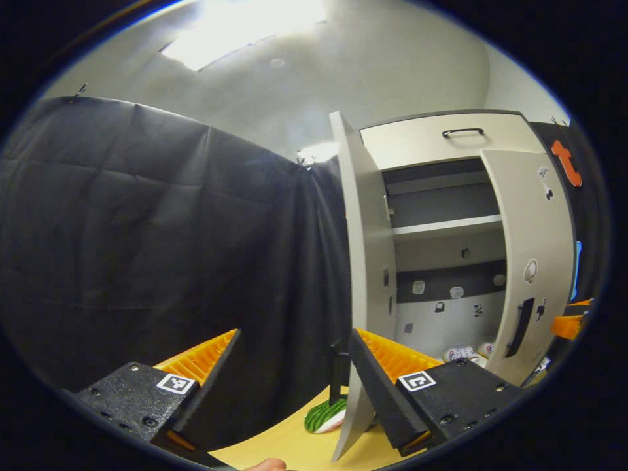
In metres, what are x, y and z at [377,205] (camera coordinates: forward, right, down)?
(0.297, 0.094, -0.050)

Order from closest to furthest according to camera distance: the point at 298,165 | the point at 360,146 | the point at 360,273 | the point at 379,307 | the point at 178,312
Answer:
the point at 360,273 < the point at 379,307 < the point at 360,146 < the point at 178,312 < the point at 298,165

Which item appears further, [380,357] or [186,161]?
[186,161]

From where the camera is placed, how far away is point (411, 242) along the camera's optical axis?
0.644m

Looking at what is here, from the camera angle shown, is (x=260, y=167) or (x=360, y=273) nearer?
(x=360, y=273)

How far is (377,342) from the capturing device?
11.4 cm

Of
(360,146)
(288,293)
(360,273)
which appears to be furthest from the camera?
(288,293)

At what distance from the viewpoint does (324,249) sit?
95.0 centimetres

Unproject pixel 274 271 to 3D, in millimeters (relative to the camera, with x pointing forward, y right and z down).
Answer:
(730, -141, 148)

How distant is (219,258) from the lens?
551mm

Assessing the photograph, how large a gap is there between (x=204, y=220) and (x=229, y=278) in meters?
0.205

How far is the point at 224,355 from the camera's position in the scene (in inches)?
3.69

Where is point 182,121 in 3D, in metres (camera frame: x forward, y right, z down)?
(0.507, -0.436, -0.449)

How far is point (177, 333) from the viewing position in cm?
38.1

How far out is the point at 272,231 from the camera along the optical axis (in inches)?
30.24

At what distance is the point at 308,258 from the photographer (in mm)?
883

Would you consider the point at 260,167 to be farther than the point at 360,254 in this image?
Yes

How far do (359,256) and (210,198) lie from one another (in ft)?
1.750

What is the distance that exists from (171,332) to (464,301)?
0.868 metres

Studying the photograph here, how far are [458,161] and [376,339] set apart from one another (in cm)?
47.2

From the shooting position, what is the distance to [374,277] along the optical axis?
22.0 centimetres

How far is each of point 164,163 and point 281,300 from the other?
0.654m

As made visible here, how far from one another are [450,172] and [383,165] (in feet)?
0.620
